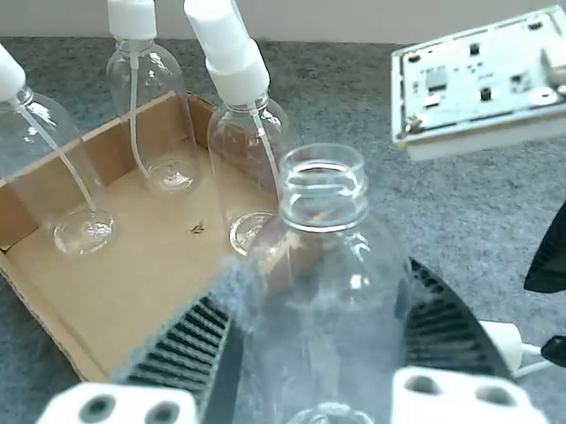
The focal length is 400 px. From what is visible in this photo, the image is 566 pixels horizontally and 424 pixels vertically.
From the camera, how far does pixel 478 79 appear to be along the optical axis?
0.293 feet

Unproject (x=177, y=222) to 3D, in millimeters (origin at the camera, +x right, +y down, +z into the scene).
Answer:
(-69, 7, 261)

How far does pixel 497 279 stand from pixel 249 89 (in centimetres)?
18.1

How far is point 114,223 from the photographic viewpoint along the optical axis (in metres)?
0.259

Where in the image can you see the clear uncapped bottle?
(322, 246)

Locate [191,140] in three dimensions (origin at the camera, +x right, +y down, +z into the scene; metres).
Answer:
(-0.064, -0.050, 0.282)

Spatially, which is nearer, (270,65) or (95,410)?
(95,410)

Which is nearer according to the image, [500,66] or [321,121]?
[500,66]

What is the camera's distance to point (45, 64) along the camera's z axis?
1.286 feet

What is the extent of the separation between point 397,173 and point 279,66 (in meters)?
0.171

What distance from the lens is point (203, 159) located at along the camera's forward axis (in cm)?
29.9

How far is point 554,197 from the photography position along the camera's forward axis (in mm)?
277

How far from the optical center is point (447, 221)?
26.3 centimetres

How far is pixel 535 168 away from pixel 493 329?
15.8 cm

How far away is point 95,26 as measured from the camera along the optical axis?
42.0cm

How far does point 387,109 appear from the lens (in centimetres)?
34.3

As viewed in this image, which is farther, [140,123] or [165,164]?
[165,164]

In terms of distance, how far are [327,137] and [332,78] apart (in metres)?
0.087
